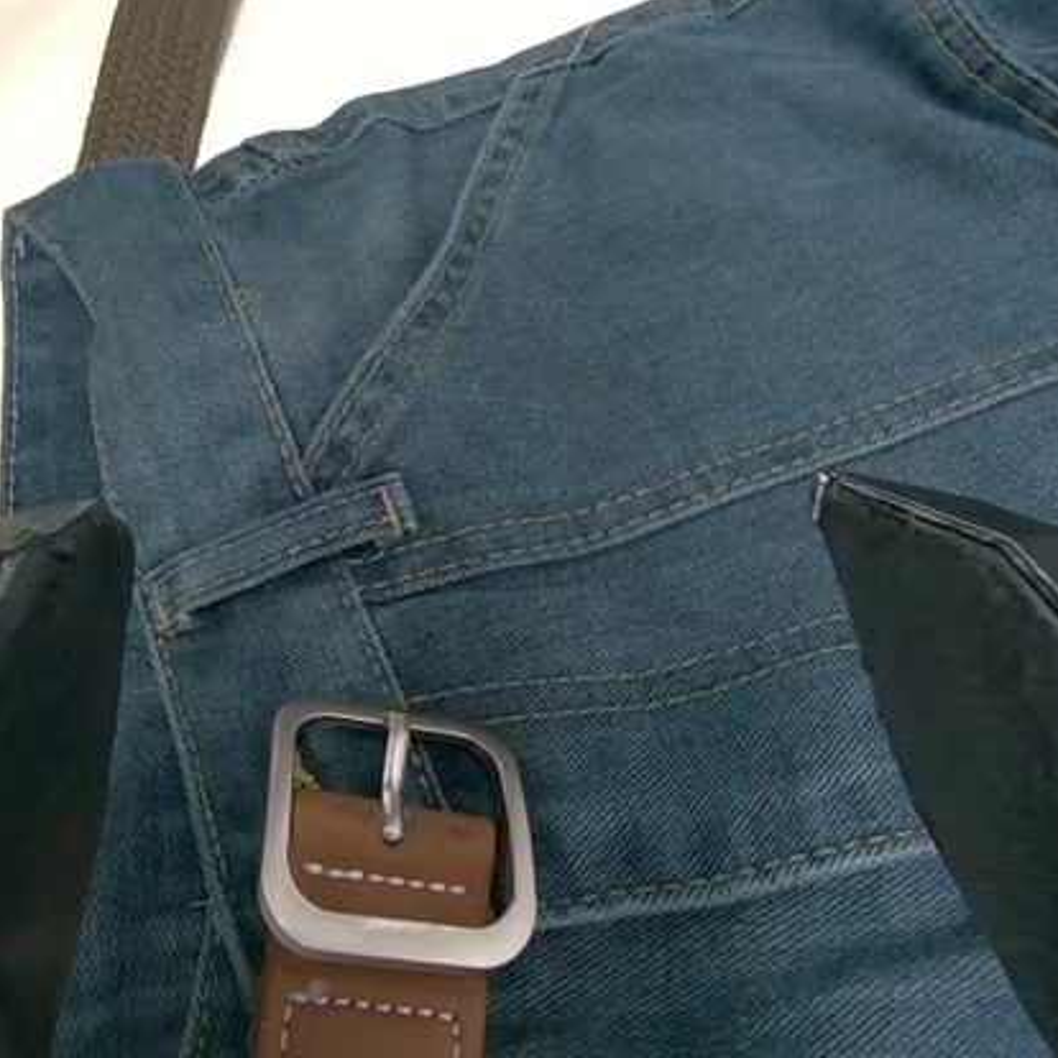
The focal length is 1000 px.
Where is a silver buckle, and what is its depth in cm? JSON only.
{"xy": [315, 931], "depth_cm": 13.2}
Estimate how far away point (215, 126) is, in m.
0.283
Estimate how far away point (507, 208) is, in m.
0.246
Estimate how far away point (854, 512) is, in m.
0.096
